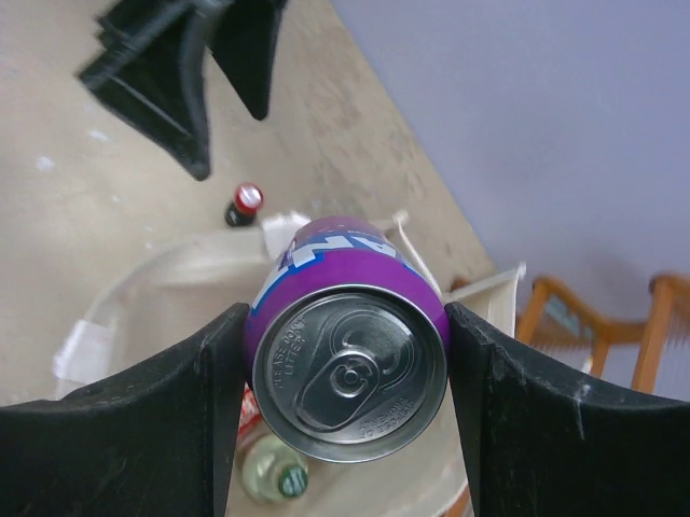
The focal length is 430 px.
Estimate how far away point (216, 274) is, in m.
0.338
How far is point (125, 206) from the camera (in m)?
0.525
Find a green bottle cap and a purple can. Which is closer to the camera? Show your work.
Green bottle cap: pixel (293, 479), depth ~ 36.9 cm
Purple can: pixel (346, 331), depth ~ 11.6 cm
Comparison: 11.6 < 36.9
Closer to the camera: purple can
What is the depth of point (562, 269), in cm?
65.4
